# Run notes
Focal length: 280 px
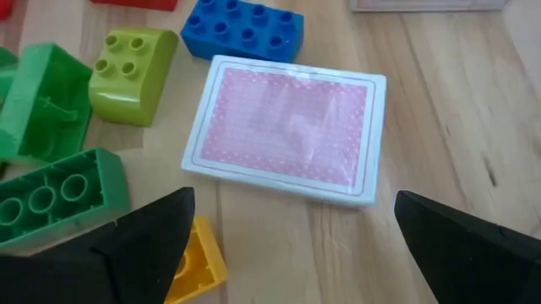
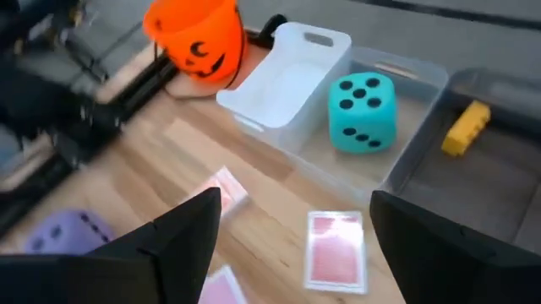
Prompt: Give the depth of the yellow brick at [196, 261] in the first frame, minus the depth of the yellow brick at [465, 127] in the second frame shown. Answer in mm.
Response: -215 millimeters.

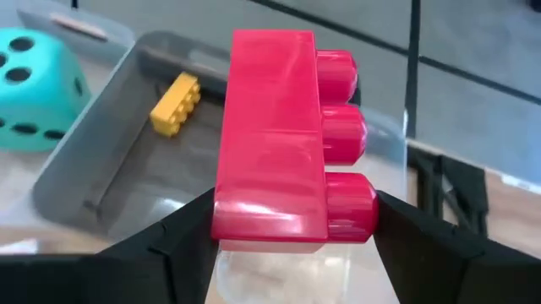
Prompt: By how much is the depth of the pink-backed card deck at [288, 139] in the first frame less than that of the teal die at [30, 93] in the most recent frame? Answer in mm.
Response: 81 millimeters.

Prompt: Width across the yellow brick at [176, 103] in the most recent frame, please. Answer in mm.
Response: Around 36 millimeters.

